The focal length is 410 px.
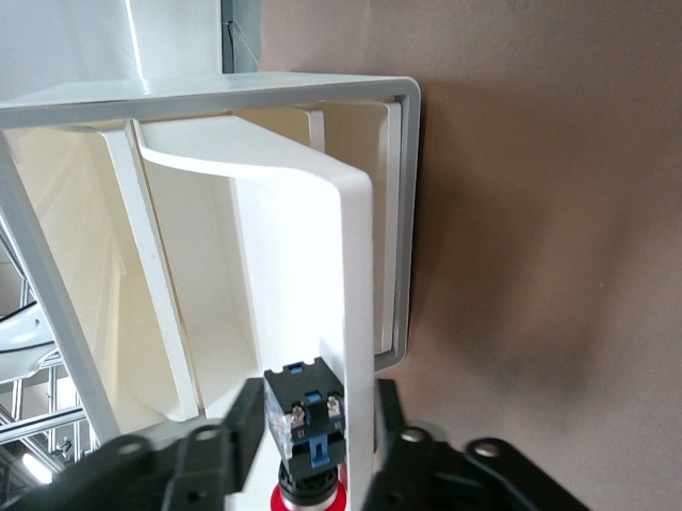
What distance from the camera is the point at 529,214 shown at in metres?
0.260

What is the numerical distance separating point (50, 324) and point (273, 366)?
16.4 cm

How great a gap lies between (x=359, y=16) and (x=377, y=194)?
0.176 m

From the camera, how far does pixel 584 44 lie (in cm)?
20.9

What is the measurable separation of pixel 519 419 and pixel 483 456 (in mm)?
226

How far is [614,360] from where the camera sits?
0.225 m

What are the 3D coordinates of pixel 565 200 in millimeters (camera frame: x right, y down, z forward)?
(126, -34, 235)

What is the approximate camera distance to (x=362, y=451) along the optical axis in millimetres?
168

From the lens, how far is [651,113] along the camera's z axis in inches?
7.38

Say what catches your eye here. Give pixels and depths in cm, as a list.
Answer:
- wall [356, 319]: 14.1 cm
- button [309, 421]: 15.7 cm

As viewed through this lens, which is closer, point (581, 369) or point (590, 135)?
point (590, 135)

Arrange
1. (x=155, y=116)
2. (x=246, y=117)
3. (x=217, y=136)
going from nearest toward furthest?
(x=217, y=136), (x=155, y=116), (x=246, y=117)

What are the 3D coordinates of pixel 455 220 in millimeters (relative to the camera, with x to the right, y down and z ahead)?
(87, -31, 325)

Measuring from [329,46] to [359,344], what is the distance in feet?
1.356

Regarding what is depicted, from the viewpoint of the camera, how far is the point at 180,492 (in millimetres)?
88

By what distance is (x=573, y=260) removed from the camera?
9.32 inches

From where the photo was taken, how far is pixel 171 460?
0.114 m

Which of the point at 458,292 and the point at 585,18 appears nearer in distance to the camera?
the point at 585,18
